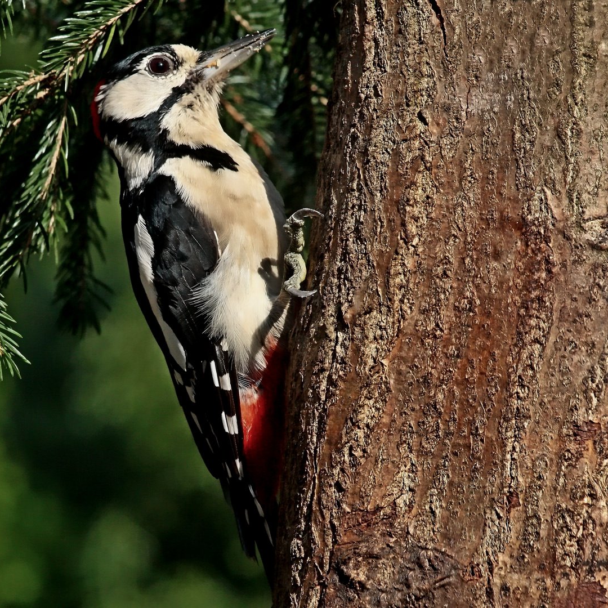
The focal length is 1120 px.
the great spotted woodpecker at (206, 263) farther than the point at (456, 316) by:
10.9 cm
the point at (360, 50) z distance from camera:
32.7 cm
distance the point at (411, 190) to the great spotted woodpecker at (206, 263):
11.4 cm
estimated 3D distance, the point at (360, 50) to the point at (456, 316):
8.4 cm
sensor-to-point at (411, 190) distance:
31.2 cm
